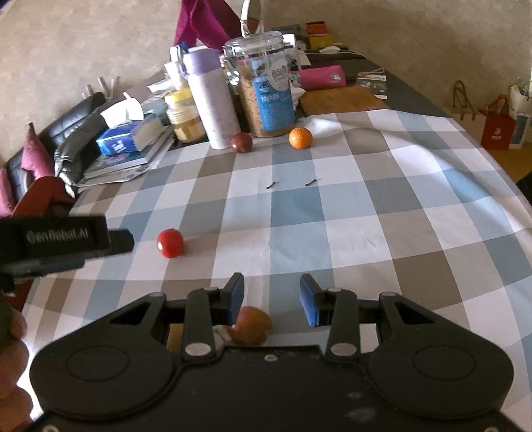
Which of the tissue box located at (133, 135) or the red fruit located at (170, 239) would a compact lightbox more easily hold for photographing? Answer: the red fruit
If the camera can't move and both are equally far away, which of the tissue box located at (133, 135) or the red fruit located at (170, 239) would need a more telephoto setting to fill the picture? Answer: the red fruit
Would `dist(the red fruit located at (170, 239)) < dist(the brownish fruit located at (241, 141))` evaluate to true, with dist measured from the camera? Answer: yes
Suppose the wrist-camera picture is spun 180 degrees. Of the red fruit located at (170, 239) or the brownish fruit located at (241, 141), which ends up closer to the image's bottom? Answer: the brownish fruit
